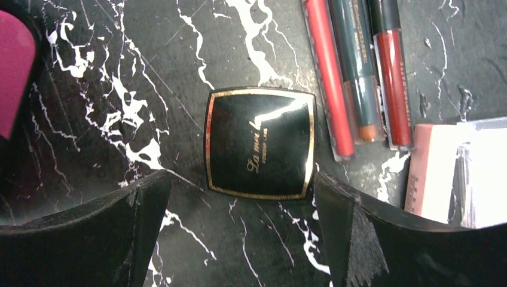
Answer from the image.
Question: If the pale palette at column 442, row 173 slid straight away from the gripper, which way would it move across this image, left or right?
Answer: right

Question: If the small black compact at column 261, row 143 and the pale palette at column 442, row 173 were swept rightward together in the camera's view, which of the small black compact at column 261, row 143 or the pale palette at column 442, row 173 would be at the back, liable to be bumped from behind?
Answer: the small black compact

